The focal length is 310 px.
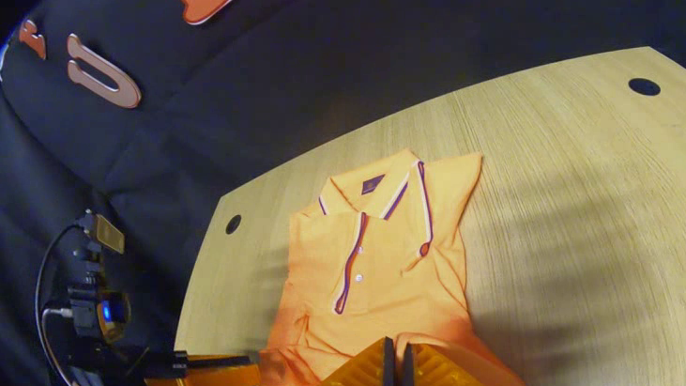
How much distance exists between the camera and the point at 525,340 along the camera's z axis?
18.5 cm

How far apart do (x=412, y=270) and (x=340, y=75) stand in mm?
376

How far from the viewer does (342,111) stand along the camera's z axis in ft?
1.803

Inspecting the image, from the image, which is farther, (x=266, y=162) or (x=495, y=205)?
(x=266, y=162)

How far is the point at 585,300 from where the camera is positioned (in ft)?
0.570

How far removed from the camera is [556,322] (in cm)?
17.9

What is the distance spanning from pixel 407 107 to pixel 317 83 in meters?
0.171

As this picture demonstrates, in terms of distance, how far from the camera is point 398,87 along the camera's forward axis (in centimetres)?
49.1

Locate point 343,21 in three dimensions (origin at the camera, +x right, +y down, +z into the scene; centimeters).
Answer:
(-1.1, -29.2, 38.5)

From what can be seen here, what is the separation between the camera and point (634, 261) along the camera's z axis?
0.526 ft

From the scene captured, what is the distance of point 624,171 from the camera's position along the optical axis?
8.41 inches

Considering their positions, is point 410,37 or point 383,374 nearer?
point 383,374

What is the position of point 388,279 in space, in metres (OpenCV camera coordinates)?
(0.046, 0.104, 0.307)

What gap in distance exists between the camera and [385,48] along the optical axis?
0.423 meters

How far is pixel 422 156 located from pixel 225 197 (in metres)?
0.570

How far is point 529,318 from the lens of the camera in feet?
0.641

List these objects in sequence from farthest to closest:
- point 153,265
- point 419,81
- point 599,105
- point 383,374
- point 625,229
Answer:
point 153,265 > point 419,81 > point 599,105 > point 625,229 > point 383,374

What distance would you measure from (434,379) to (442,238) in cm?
21.5

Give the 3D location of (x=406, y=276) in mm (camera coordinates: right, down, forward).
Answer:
(64, 96, 291)

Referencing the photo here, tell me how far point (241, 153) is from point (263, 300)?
1.338 ft

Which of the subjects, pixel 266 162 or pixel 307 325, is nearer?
pixel 307 325

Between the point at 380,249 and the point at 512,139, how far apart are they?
23.3cm

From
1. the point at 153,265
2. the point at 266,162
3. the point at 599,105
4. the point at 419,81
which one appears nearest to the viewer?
the point at 599,105
